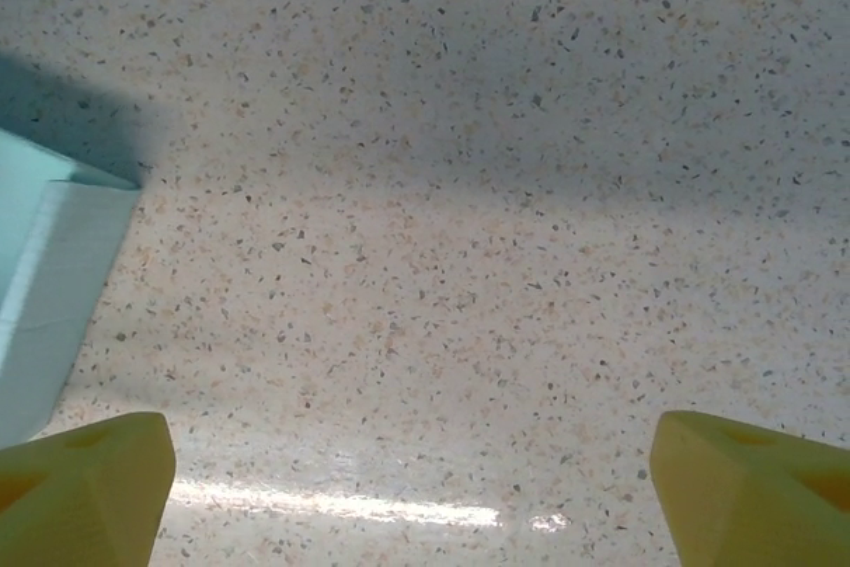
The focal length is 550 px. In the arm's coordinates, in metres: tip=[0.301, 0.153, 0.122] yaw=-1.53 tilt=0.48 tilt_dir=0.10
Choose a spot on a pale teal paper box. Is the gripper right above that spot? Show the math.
Pale teal paper box: at (41, 219)
Going straight down, the gripper lands at: (419, 335)
Gap right in the picture ≈ -0.113 m
Gap up in the picture ≈ 0.043 m
Picture right, in the arm's axes = (cos(yaw), sin(yaw)) = (cos(-1.53), sin(-1.53)) = (0.041, -0.999)
Picture up, in the arm's axes = (-sin(yaw), cos(yaw)) = (0.999, 0.041)
Move = gap right · picture right + gap up · picture up = -0.113 · (0.041, -0.999) + 0.043 · (0.999, 0.041) = (0.038, 0.115) m
Target = tip + move = (0.301, 0.153) + (0.038, 0.115) = (0.339, 0.268) m
Distance to move = √(0.038² + 0.115²) = 0.121 m
Lined up (within 0.02 m)? 0.121 ≥ 0.02, so no
